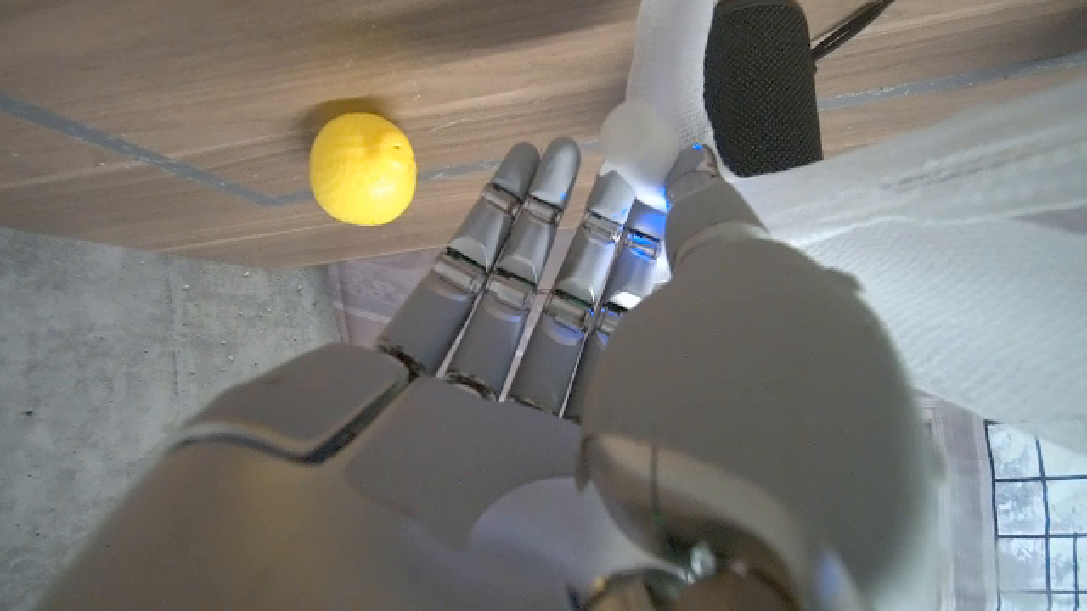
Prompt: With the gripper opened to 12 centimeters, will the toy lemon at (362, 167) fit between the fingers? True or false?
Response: true

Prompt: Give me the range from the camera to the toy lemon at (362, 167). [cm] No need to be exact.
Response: 21 centimeters

